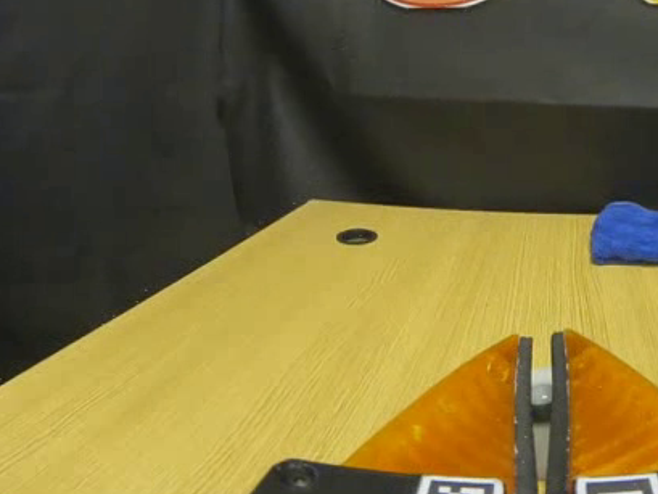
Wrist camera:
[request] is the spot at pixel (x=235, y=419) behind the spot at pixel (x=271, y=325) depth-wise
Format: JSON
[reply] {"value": false}
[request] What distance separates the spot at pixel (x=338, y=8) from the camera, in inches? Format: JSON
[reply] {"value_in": 30.7}
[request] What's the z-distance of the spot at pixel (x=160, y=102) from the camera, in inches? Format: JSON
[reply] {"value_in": 33.4}
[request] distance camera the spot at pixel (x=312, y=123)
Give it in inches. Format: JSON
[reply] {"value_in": 34.8}
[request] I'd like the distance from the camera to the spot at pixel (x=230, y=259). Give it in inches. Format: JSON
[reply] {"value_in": 25.4}
